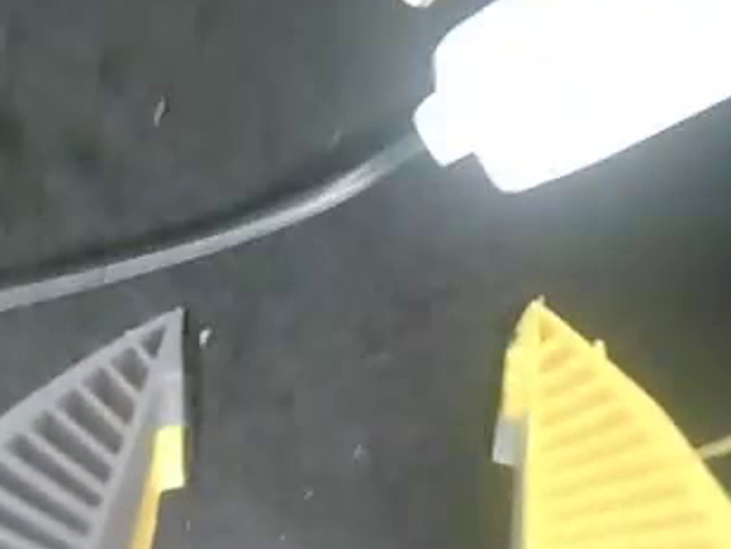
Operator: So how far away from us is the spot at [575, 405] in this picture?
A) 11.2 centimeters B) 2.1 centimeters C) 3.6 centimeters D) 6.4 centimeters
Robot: A
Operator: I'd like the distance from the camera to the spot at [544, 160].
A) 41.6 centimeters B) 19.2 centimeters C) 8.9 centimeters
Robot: B
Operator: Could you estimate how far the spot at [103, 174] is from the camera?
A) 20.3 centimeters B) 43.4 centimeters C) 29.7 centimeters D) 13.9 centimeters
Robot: A
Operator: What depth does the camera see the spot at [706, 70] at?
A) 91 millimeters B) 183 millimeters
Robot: B
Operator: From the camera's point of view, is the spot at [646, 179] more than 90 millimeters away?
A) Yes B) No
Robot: A
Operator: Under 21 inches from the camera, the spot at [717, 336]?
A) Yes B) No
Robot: A
